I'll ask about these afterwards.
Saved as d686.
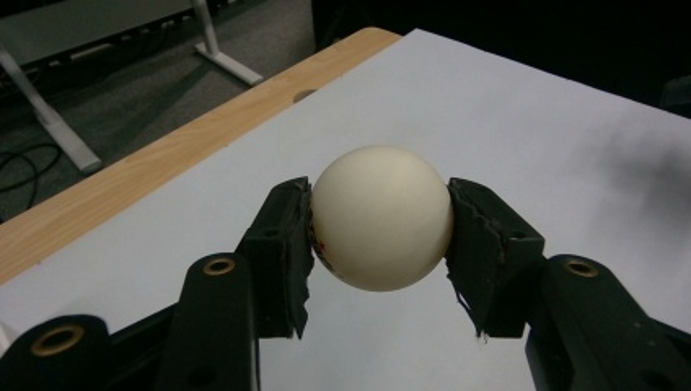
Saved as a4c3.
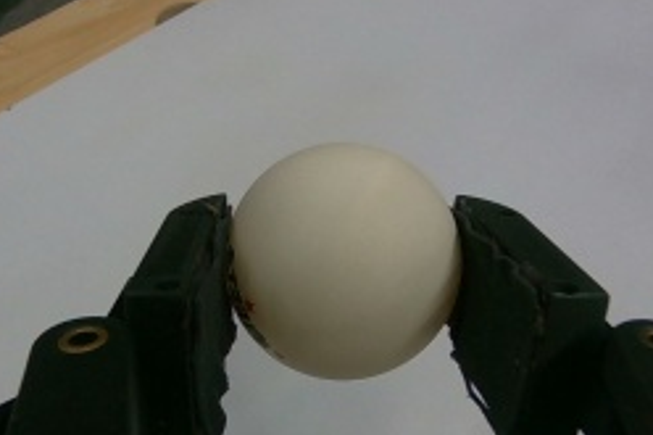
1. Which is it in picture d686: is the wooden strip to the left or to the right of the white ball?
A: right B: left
B
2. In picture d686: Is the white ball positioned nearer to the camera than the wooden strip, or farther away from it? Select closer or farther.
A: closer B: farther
A
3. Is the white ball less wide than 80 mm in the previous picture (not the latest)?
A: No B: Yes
B
